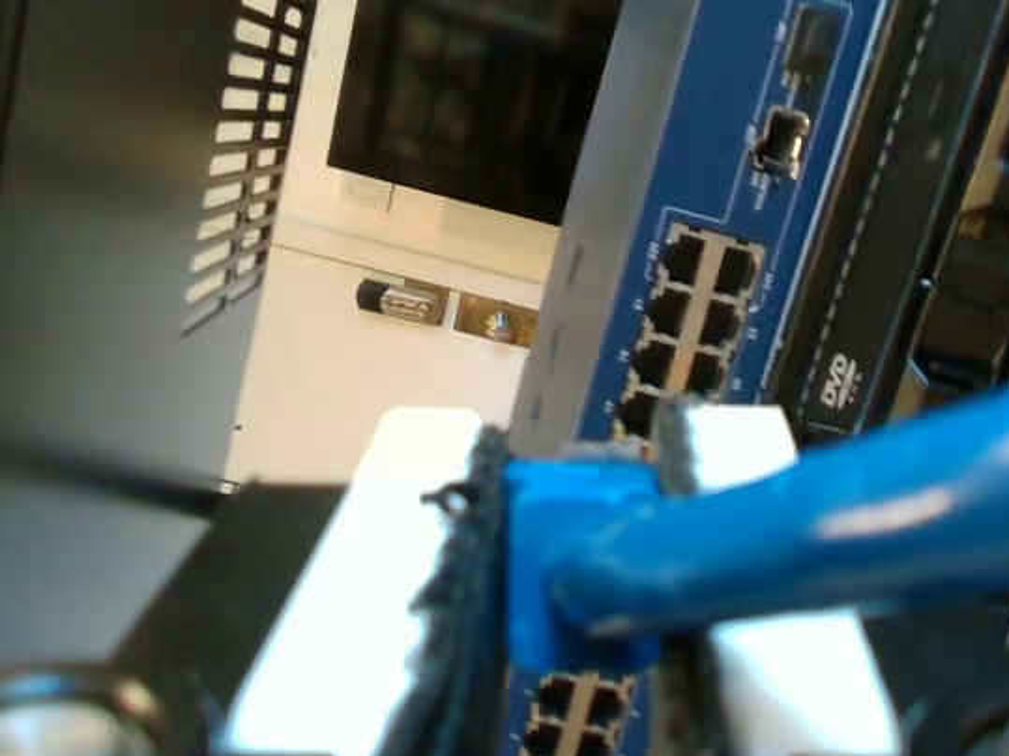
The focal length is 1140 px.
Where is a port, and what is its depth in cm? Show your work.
Position in the image: (779, 150)
Opposite edges: (773, 173), (791, 108)
Apparent span = √((791 − 773)² + (173 − 108)²) = 67 px
Real span ≈ 1.6 cm
Depth = focal length × real span / apparent span = 1140 × 1.6 / 67 = 27.2 cm
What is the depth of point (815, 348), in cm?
29.2
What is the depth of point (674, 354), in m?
0.30
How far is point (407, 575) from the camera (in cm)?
7.7
